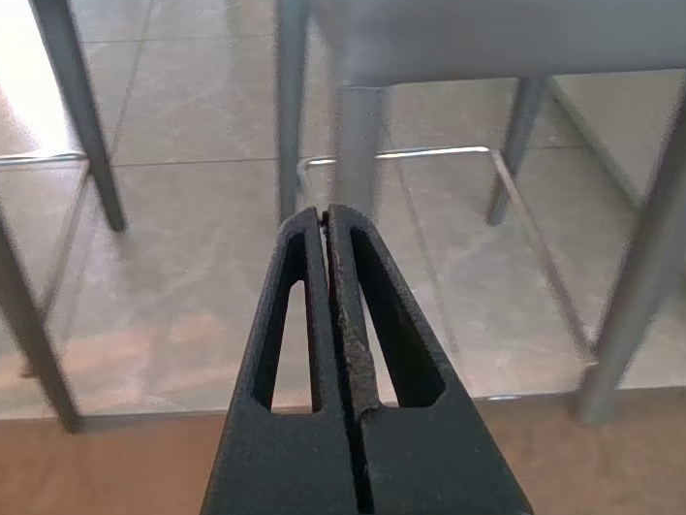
Question: the depth at the spot at (509, 165)? [cm] Number only.
Answer: 110.2

Question: Is the spot at (73, 303) farther from the camera than the spot at (293, 4)?
Answer: yes

Question: For this image, determine the depth of the spot at (503, 423). [cm] Number only.
Answer: 89.8

